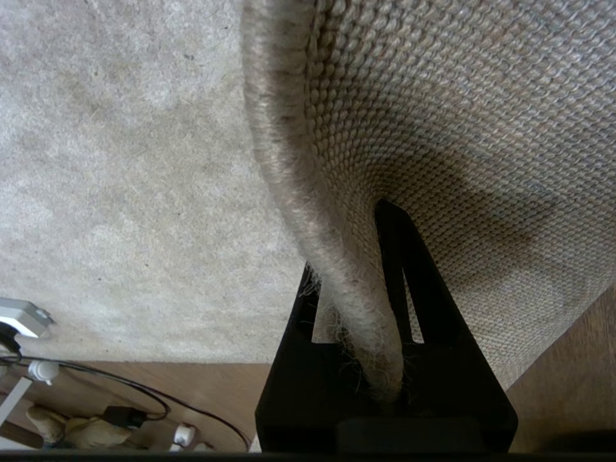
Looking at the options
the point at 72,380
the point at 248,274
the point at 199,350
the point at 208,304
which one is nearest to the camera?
the point at 248,274

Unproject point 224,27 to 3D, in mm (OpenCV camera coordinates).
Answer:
(-46, -113, 233)

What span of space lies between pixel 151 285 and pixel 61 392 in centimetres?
87.8

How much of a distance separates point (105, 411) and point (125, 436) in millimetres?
162

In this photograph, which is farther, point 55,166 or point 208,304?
point 208,304

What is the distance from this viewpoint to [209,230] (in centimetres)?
37.9

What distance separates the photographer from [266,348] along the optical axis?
544 mm

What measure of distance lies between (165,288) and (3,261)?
23.8cm

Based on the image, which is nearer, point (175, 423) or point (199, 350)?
point (199, 350)

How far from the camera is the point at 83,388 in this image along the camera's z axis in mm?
1041

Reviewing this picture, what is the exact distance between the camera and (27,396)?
1290 millimetres

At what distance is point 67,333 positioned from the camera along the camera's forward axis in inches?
27.79

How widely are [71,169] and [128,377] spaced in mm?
631

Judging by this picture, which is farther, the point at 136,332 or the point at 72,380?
the point at 72,380

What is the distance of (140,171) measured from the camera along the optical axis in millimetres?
345

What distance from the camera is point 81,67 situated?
281 mm

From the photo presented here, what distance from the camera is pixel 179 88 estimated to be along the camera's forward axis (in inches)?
10.73

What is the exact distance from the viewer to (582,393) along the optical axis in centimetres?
42.6

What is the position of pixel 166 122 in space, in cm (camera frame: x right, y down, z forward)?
(-9.9, -7.6, 29.7)

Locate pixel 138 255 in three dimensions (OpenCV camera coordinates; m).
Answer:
(-0.179, 0.026, 0.447)

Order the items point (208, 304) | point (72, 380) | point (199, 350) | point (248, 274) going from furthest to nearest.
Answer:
point (72, 380) > point (199, 350) > point (208, 304) > point (248, 274)

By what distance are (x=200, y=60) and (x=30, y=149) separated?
20.5 cm

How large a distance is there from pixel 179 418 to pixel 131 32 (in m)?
0.935
